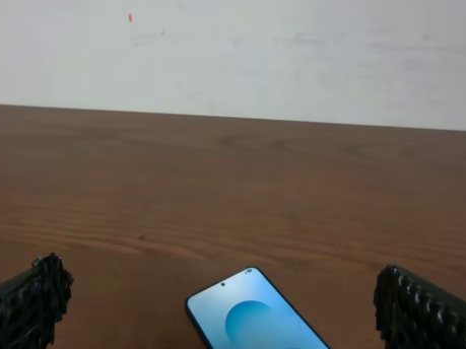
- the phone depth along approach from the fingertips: 0.109 m
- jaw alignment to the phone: right 0.019 m; down 0.149 m
